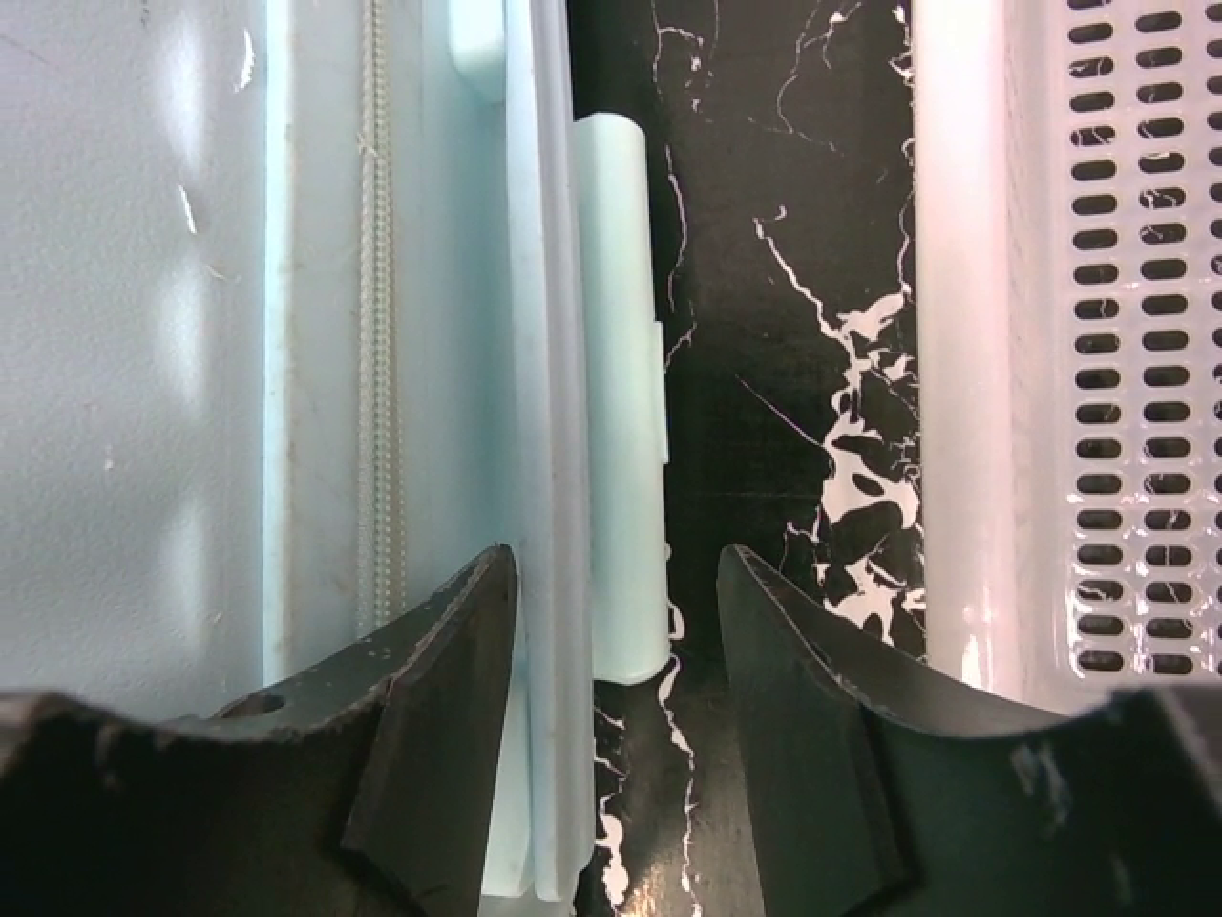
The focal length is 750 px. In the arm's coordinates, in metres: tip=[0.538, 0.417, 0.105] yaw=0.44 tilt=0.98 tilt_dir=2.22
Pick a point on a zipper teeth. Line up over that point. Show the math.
Zipper teeth: pixel (379, 514)
Going straight down, the gripper lands at: (700, 549)
Gap right in the image ≈ -0.020 m
Gap up in the image ≈ 0.009 m
Image right, in the arm's axes = (cos(yaw), sin(yaw)) = (cos(0.44), sin(0.44)) = (0.905, 0.426)
Image up, in the arm's axes = (-sin(yaw), cos(yaw)) = (-0.426, 0.905)
Move = gap right × image right + gap up × image up = -0.020 × (0.905, 0.426) + 0.009 × (-0.426, 0.905) = (-0.022, 0.000) m
New position = tip + move = (0.538, 0.417) + (-0.022, 0.000) = (0.516, 0.417) m
Distance to move = √((-0.022)² + 0.000²) = 0.022 m
Already lined up (within 0.02 m)? 0.022 ≥ 0.02, so no
